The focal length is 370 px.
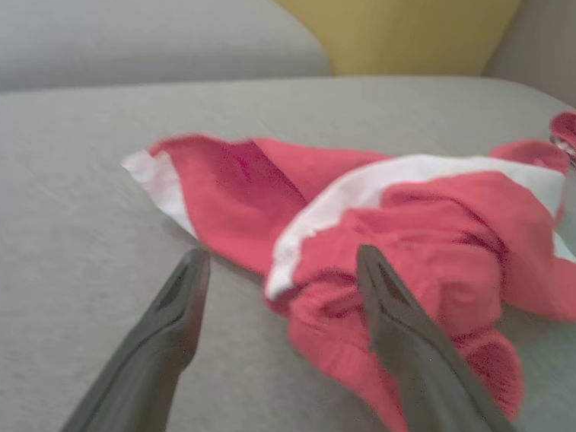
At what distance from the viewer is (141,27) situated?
1.673 feet

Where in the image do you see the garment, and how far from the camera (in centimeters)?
(440, 254), 13.9 centimeters

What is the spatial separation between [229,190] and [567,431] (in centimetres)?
22.1

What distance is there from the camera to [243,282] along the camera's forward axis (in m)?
0.201

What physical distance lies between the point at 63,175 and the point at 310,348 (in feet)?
0.650

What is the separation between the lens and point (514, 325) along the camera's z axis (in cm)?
22.1

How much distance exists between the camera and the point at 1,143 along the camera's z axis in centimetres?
25.0

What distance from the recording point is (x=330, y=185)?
0.666ft

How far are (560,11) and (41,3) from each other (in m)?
0.828

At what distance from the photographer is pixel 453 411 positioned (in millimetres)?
61

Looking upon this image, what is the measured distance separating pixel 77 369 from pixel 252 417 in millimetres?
78

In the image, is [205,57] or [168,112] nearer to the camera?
[168,112]

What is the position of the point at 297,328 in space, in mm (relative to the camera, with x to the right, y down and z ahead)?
(4, 41, 135)

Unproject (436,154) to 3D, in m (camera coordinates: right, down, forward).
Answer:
(0.133, -0.056, 0.337)

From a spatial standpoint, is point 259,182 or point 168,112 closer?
point 259,182

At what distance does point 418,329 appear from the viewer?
0.248ft

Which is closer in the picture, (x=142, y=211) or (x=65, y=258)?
(x=65, y=258)

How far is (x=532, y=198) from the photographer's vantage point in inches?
6.83
